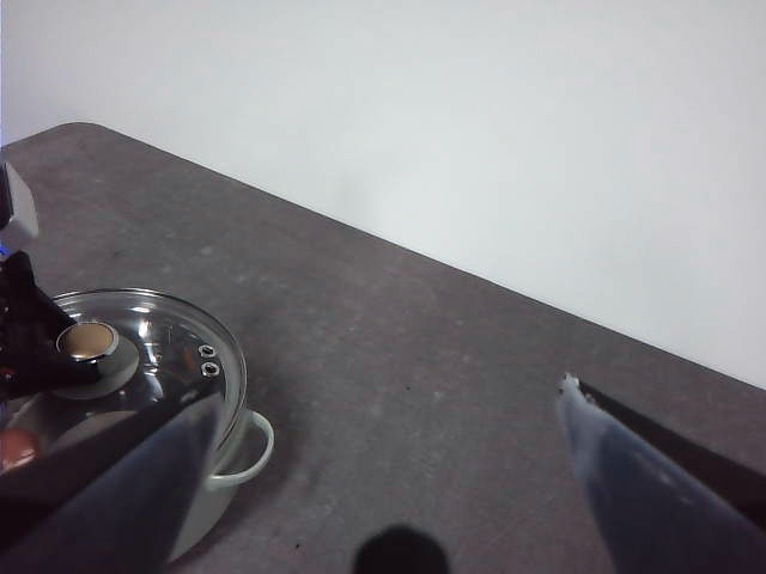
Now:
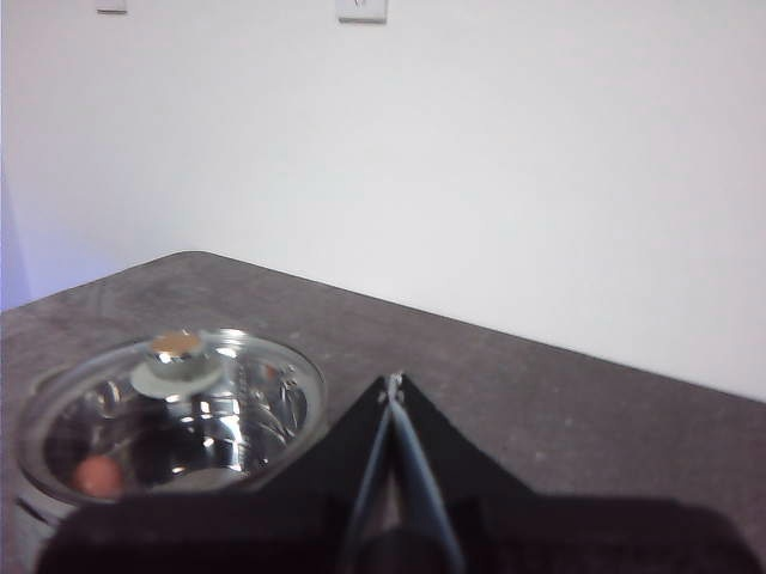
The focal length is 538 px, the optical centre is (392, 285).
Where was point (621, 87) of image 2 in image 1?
[569, 33]
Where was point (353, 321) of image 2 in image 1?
[269, 233]
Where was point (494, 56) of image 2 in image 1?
out of view
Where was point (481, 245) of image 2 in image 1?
[406, 169]
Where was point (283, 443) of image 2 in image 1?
hidden
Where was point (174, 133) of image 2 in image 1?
out of view
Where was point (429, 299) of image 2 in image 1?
[348, 213]
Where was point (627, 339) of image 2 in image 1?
[530, 273]
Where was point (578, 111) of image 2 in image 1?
[522, 49]
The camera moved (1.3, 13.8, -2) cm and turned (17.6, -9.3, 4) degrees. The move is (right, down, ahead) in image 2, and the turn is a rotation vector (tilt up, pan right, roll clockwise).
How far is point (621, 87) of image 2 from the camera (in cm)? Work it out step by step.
Same point in image 1: (569, 33)
Lens distortion: small
Corrected for the turn = (569, 33) rotated by (-17.6, 9.3, -4) degrees = (638, 191)
Parallax in y = 191 - 87 = 104 px
Pixels from centre = 191 - 285 = -94 px
Depth = (focal length * move down - pixels from centre * move ahead) / parallax = (538 * 13.8 - (-94) * (-2)) / 104 = (7424.4 - 188) / 104 = 7236.4 / 104 = 69.6 cm
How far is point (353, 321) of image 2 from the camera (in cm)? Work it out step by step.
Same point in image 1: (269, 233)
Lens distortion: small
Corrected for the turn = (269, 233) rotated by (-17.6, 9.3, -4) degrees = (360, 405)
Parallax in y = 405 - 321 = 84 px
Pixels from centre = 405 - 285 = 120 px
Depth = (focal length * move down - pixels from centre * move ahead) / parallax = (538 * 13.8 - 120 * (-2)) / 84 = (7424.4 - (-240)) / 84 = 7664.4 / 84 = 91.2 cm
